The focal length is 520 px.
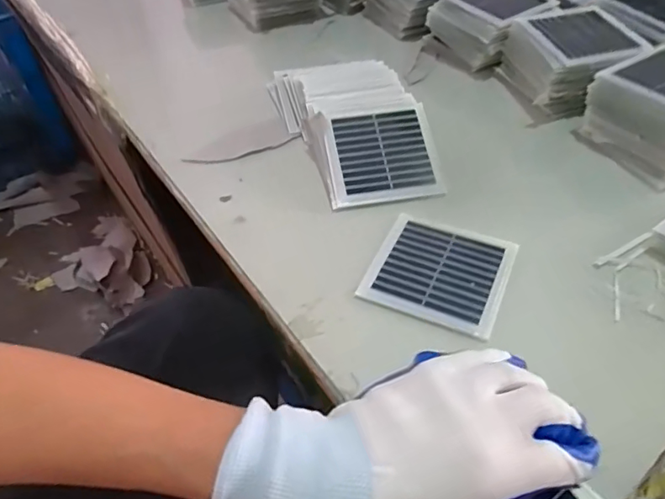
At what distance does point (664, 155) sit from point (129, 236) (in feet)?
4.557

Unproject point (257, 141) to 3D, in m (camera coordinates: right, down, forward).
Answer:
(-0.072, -0.103, 0.498)

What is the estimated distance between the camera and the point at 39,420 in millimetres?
239

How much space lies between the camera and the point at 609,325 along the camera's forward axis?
0.348 meters

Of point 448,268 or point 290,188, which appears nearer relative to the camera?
point 448,268

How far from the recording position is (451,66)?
606mm

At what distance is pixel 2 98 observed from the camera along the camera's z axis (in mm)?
1585

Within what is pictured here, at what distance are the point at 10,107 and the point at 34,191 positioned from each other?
0.848 feet

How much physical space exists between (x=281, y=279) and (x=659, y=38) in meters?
0.435

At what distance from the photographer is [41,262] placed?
1485mm

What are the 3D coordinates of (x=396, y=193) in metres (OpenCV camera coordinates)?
(0.054, -0.047, 0.440)

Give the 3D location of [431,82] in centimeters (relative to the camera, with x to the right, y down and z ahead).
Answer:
(11.2, -18.9, 58.6)

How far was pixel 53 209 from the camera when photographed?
161.4 centimetres

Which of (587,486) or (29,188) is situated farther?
(29,188)

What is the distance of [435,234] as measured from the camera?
40.7 centimetres

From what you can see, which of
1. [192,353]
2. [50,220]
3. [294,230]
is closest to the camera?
[192,353]

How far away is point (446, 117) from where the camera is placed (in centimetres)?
55.9

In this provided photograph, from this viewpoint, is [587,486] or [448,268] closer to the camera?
[587,486]

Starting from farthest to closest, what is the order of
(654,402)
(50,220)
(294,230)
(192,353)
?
(50,220) > (294,230) > (192,353) > (654,402)

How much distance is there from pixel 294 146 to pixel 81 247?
1.212 m

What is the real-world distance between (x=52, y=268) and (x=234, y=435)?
4.742 ft

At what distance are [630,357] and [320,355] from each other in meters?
0.198

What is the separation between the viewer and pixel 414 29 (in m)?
0.644
